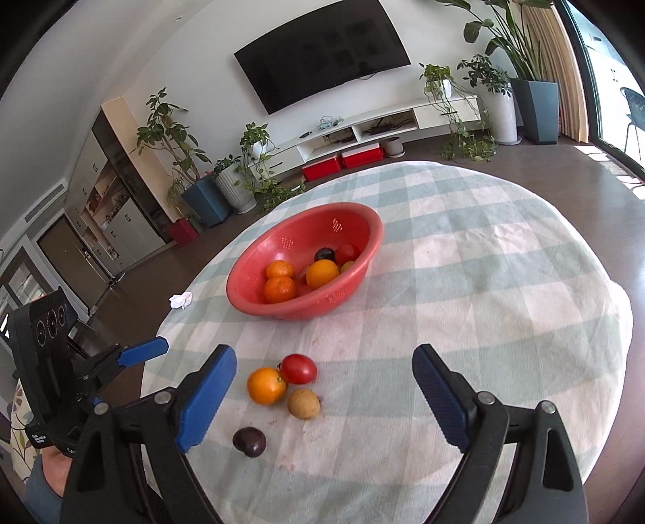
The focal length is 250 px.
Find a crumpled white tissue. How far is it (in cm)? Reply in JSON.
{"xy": [180, 300], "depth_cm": 41.4}
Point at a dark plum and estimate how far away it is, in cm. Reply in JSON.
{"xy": [249, 441], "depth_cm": 16.9}
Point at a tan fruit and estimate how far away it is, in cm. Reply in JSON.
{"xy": [303, 403], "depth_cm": 18.0}
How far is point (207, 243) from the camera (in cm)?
230.4
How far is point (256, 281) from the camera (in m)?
0.32
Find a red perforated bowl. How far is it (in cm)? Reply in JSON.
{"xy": [282, 310], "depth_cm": 21.2}
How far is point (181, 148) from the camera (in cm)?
203.1
